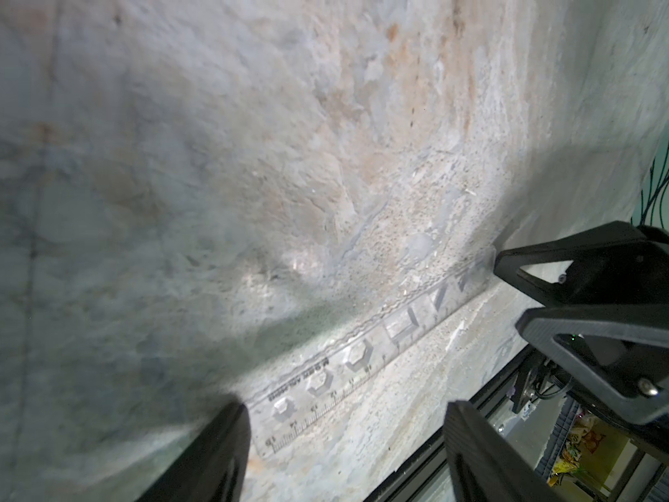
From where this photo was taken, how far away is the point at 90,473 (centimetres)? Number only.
7.6
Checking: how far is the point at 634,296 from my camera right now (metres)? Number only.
0.162
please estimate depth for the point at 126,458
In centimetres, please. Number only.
8.1
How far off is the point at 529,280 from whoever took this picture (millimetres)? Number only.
181
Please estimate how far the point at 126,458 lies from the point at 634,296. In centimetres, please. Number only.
25.6
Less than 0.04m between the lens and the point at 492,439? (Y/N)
N.
